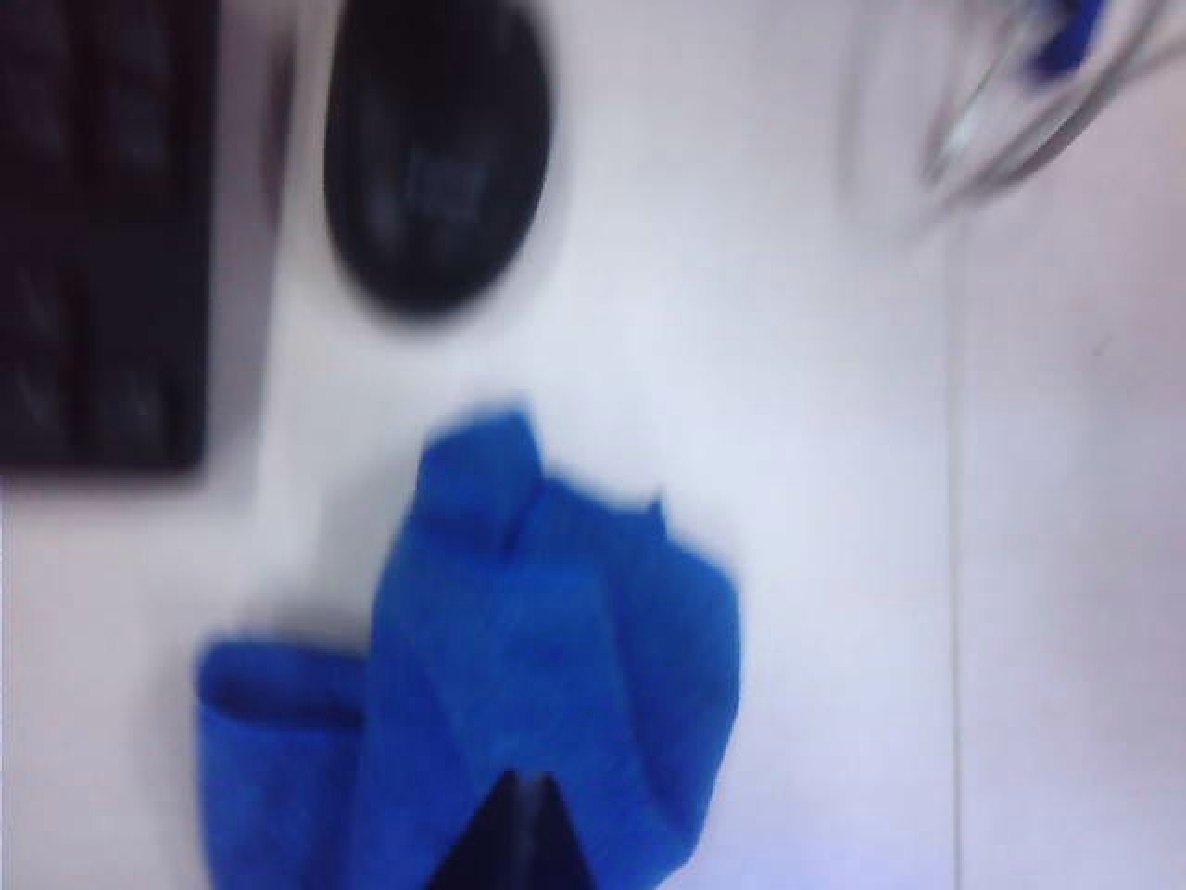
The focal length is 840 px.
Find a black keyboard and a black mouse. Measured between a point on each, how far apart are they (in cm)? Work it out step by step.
Black keyboard: pixel (104, 78), depth: about 18.8 cm
Black mouse: pixel (438, 128), depth: about 23.0 cm
Offset in the image plane: about 6.6 cm
Depth offset = 23.0 - 18.8 = 4.2 cm
Distance = sqrt(offset in the image plane^2 + depth offset^2) = sqrt(6.6^2 + 4.2^2) = 7.8 cm
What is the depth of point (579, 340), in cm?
28.2
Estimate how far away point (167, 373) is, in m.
0.20
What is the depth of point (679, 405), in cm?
29.7
